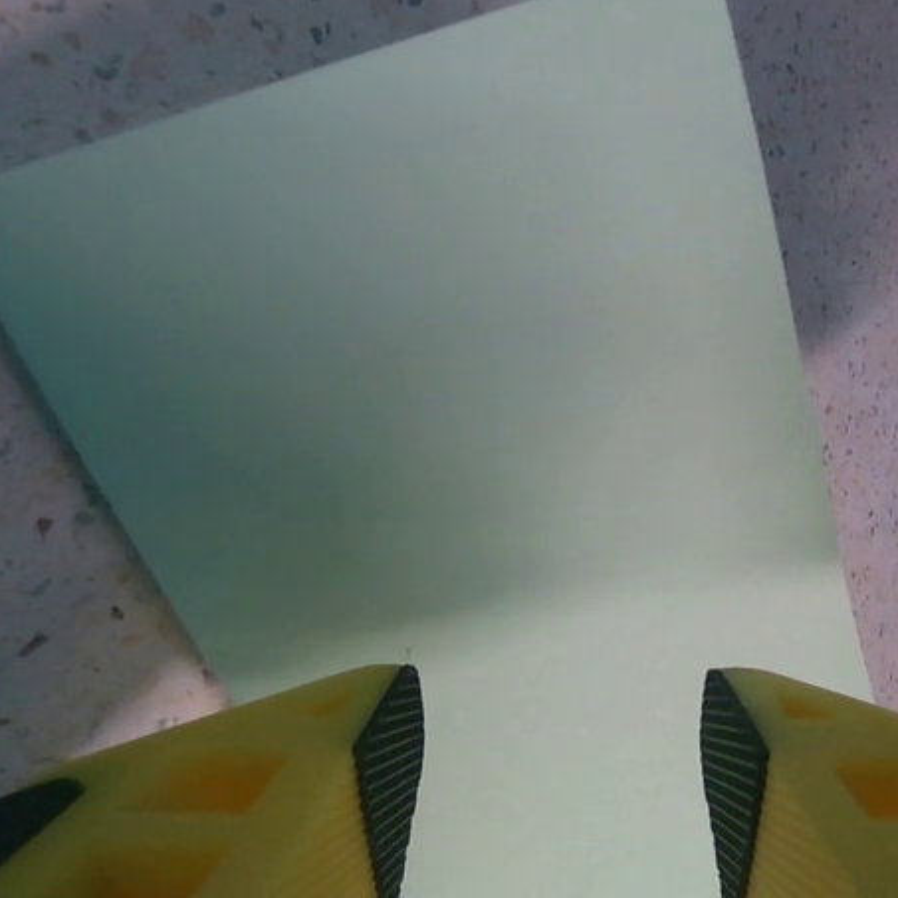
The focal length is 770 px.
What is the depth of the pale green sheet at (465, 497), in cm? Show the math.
Actual size: about 9.6 cm
Edge pixels: (165, 593), (807, 390)
Apparent size = sqrt((807 - 165)^2 + (593 - 390)^2) = 673 px
Depth = focal length * actual size / apparent size = 770 * 9.6 / 673 = 11.0 cm
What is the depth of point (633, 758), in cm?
13.1
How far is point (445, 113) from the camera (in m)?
0.095
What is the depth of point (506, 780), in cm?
12.5
